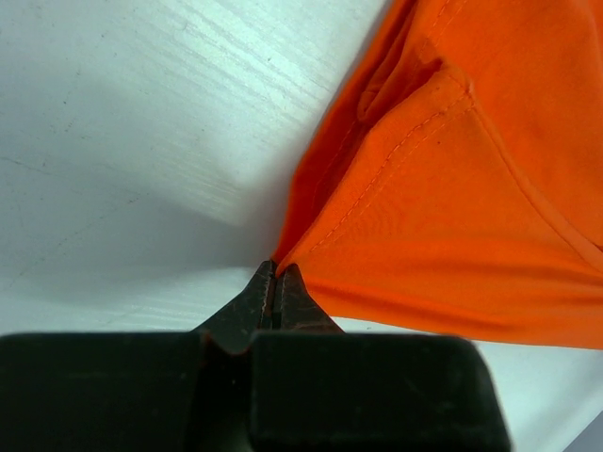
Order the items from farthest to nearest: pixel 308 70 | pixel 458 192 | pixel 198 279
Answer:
pixel 458 192 → pixel 198 279 → pixel 308 70

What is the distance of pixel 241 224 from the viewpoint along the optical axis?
144 millimetres

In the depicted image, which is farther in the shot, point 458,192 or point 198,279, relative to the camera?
point 458,192

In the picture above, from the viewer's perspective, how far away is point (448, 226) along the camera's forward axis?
0.597 feet

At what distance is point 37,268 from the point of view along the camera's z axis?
4.70 inches

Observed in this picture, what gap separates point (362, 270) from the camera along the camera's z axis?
0.554ft

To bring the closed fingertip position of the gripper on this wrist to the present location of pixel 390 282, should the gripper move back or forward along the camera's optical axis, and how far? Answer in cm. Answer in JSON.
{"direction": "forward", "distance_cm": 3.5}

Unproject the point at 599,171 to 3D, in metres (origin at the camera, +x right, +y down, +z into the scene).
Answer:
(0.181, -0.034, 0.216)

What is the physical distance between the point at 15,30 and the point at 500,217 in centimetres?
21.1

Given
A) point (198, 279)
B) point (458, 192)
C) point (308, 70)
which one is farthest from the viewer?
point (458, 192)

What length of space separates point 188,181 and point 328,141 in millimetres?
54

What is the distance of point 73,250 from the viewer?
121mm

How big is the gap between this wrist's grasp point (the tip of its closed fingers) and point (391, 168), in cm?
6.1

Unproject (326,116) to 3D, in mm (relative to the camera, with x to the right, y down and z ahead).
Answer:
(12, -42, 137)

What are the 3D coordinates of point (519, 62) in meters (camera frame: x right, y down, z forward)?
(0.097, -0.072, 0.157)

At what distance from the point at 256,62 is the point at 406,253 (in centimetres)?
10.9

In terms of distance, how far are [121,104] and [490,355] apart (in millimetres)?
328

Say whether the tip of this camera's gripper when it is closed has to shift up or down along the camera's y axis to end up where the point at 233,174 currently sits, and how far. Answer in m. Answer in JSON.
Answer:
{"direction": "up", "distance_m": 0.036}

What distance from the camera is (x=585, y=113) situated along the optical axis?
7.28 inches

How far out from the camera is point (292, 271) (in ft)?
0.430

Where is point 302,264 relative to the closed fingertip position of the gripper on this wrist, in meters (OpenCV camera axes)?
(0.009, -0.002, 0.004)

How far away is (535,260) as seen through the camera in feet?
0.749

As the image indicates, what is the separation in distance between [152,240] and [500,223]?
0.175m

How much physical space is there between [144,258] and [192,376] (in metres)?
0.105

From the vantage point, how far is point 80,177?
112 mm

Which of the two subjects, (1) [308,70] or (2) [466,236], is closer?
(1) [308,70]

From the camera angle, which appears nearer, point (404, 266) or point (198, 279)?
point (198, 279)
